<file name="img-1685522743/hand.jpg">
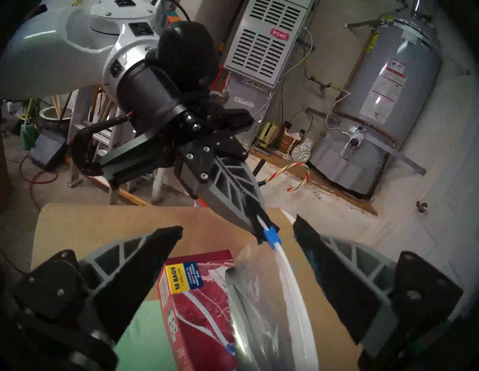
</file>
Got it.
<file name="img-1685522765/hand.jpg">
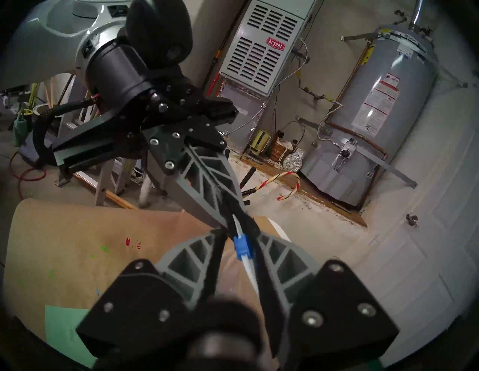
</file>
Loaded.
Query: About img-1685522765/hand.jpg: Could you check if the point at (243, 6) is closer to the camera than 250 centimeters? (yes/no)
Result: yes
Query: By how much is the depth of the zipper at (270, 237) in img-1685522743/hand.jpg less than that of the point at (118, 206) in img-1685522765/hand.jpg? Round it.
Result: 105 centimeters
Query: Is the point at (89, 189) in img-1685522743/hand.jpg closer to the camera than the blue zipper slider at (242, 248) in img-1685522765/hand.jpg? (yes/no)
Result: no
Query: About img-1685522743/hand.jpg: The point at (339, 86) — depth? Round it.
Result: 154 centimeters
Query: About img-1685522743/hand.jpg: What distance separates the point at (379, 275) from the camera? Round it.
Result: 6 centimeters
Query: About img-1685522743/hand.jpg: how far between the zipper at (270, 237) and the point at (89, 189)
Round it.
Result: 148 centimeters
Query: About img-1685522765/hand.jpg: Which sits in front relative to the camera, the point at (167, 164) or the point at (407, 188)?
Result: the point at (167, 164)
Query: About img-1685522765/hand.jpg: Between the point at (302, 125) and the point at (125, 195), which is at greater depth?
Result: the point at (302, 125)
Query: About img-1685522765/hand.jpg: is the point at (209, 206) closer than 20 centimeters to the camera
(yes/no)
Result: yes
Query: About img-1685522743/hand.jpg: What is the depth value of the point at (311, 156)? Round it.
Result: 151 centimeters
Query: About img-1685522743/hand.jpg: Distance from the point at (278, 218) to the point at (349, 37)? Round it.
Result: 195 centimeters
